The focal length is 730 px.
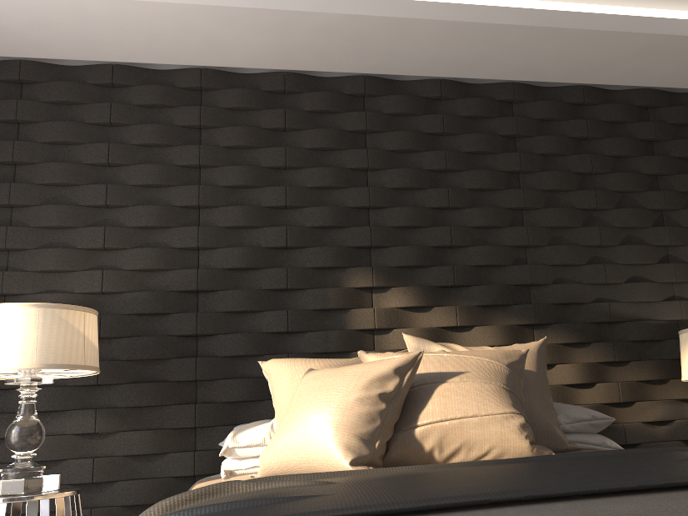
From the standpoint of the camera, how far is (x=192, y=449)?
3288mm

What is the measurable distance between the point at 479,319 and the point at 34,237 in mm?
2050

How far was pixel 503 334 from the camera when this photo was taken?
11.5ft

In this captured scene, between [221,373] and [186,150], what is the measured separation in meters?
1.05

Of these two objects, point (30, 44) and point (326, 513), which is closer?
point (326, 513)

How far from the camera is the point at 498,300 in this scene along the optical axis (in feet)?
11.6

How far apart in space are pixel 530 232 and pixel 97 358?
6.78 ft

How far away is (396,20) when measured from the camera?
3227 millimetres

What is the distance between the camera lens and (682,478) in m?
1.52

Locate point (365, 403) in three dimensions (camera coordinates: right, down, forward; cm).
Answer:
(7, 45, 229)

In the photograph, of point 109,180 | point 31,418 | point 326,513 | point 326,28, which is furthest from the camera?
point 109,180

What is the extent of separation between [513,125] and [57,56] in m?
2.23

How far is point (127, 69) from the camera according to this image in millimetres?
3605

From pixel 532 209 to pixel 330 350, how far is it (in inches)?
49.9

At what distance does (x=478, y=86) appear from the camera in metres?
3.82

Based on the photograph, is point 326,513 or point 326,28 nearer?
point 326,513

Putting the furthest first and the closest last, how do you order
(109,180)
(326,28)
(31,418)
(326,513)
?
1. (109,180)
2. (326,28)
3. (31,418)
4. (326,513)

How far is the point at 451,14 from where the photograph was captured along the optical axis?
3235 millimetres

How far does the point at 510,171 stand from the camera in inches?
146

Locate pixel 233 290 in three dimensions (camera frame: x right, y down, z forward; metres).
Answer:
(-0.50, 0.15, 3.41)

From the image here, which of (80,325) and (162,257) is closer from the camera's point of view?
(80,325)

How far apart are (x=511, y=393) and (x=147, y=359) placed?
167 cm

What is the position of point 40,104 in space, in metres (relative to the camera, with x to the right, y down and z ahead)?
(-1.38, -0.71, 3.53)
